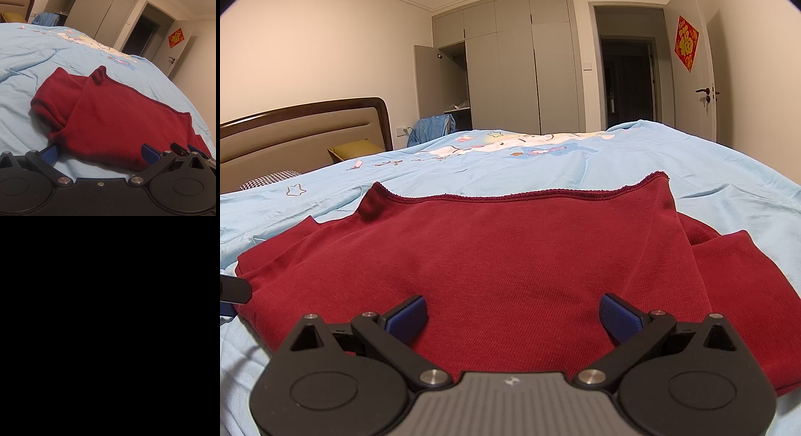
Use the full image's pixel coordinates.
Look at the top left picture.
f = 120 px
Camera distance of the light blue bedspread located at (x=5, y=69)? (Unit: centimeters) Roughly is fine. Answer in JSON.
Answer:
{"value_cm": 17}
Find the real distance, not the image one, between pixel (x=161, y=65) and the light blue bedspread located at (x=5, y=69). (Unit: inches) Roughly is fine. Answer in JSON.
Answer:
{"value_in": 111}
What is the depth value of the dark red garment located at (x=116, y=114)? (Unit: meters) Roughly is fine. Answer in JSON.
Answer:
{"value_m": 0.23}
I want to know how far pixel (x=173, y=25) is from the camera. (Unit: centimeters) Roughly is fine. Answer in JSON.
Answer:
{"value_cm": 225}
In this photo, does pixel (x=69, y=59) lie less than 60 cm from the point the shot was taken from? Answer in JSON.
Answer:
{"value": true}
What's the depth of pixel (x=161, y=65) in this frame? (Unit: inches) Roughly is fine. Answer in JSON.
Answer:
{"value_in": 97}
